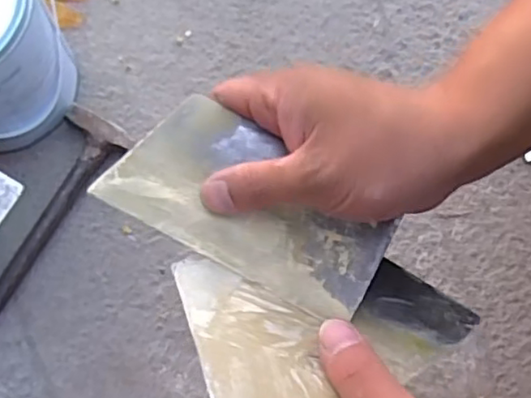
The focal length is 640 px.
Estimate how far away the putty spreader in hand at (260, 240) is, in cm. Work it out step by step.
Edge pixels: (138, 142), (374, 278)
Physical size ≈ 13.8 cm
Size in the image = √((374 − 138)² + (278 − 142)²) = 272 px
Distance = focal length × physical size ÷ size in the image = 640 × 13.8 ÷ 272 = 32.5 cm
